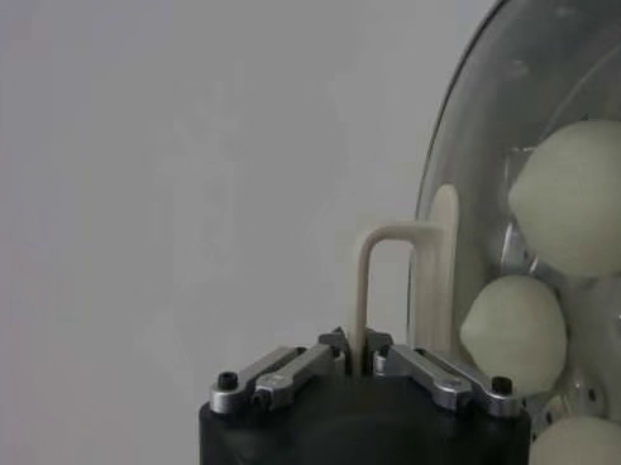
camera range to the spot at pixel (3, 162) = 0.490 m
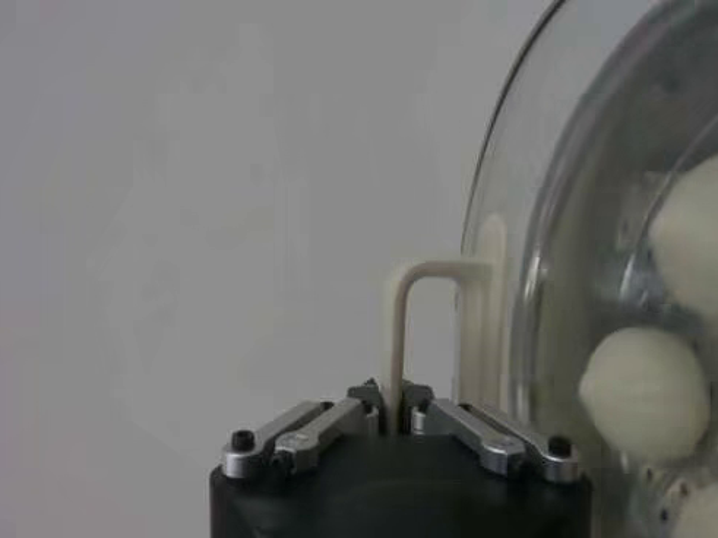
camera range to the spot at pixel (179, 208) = 0.500 m
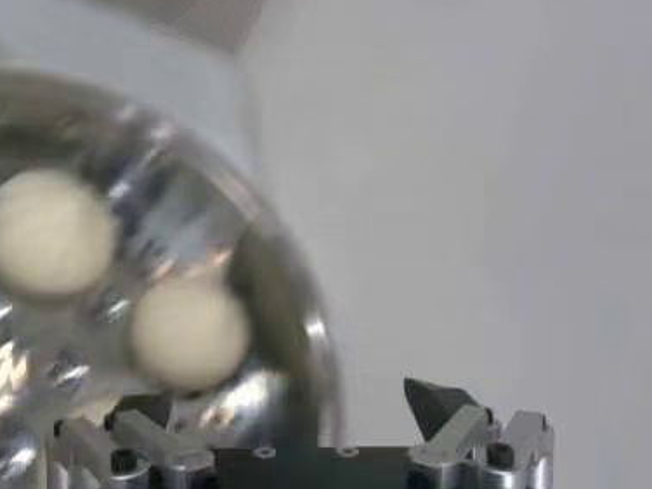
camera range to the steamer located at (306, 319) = 0.372 m
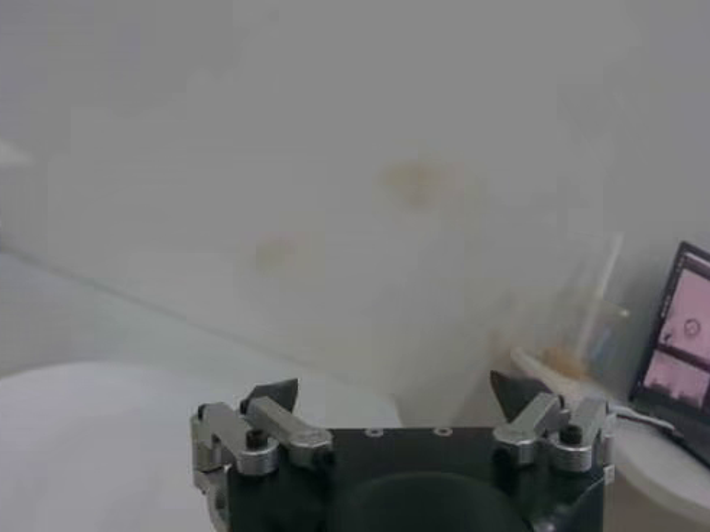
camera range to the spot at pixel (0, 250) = 0.669 m
